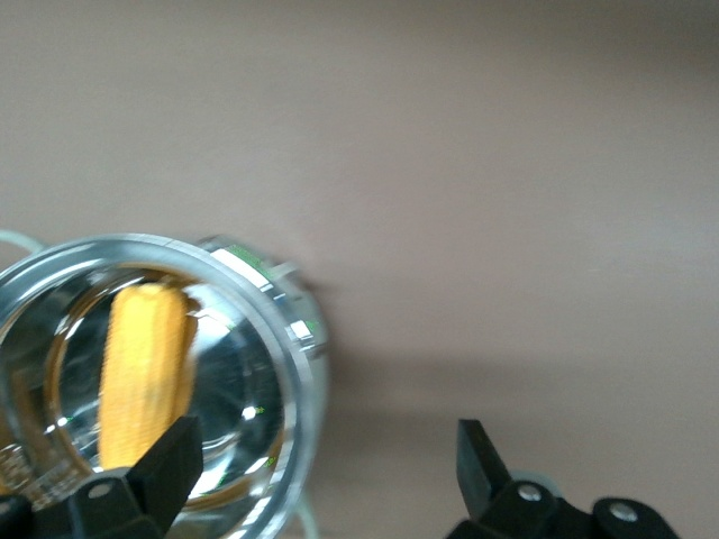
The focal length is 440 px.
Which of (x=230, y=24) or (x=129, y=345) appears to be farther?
(x=230, y=24)

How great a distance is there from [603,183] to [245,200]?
34.8 centimetres

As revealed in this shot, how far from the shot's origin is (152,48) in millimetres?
404

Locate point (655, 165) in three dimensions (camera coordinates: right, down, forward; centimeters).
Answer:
(29.1, -10.5, 42.7)

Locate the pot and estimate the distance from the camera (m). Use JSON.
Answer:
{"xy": [294, 337], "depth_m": 0.275}

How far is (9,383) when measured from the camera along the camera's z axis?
0.301 meters

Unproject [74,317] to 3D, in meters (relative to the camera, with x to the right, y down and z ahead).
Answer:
(-0.217, 0.035, 0.325)

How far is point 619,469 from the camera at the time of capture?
1.392ft

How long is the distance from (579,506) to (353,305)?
0.297 meters

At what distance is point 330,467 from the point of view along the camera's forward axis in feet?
1.348

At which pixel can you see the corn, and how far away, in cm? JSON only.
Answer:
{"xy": [139, 371], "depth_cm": 30.4}

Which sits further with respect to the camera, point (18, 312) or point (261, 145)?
point (261, 145)

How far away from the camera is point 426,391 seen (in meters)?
0.415

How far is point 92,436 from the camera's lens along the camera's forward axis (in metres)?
0.345

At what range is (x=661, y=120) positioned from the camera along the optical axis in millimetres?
428

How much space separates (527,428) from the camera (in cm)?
42.0

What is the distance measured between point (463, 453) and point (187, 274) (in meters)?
0.206

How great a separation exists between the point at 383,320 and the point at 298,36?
282mm
